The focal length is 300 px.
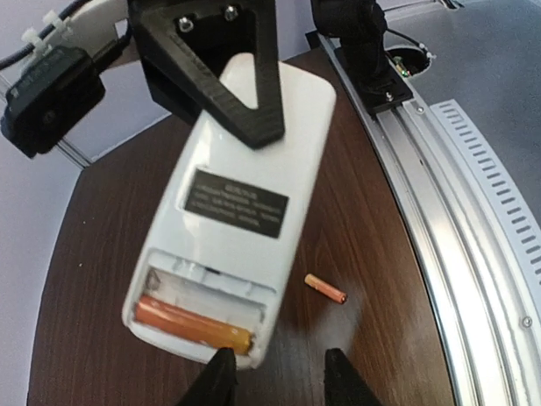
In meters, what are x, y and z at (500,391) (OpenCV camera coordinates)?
(0.184, 0.151, 0.152)

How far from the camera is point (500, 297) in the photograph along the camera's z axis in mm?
192

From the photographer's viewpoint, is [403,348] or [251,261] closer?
[251,261]

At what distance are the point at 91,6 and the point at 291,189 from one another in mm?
130

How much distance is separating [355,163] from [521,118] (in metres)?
0.227

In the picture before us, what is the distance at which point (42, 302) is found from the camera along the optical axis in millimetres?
488

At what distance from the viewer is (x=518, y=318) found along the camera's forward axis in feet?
0.572

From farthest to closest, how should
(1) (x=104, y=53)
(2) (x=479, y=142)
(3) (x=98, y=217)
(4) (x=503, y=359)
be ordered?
(3) (x=98, y=217)
(2) (x=479, y=142)
(4) (x=503, y=359)
(1) (x=104, y=53)

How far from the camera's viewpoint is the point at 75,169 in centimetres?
72.5

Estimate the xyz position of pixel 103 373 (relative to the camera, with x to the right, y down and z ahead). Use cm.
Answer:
(-23.7, 24.0, 32.4)

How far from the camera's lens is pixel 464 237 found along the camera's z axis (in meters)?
0.236

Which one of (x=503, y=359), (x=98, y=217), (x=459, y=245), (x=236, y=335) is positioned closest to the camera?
(x=236, y=335)

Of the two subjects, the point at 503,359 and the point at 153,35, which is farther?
the point at 503,359

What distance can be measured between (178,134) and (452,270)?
0.516 metres

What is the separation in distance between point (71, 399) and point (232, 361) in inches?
18.15

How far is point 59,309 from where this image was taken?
17.57 inches

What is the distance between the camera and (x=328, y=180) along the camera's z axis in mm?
341

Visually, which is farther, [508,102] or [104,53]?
[508,102]

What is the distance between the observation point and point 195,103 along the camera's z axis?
0.444 feet

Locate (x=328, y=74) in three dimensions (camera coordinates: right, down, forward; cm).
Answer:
(9.6, -21.5, 45.8)

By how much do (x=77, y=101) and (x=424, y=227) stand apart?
0.294m

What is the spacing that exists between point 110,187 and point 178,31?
0.561 m

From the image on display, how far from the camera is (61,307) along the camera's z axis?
0.445m
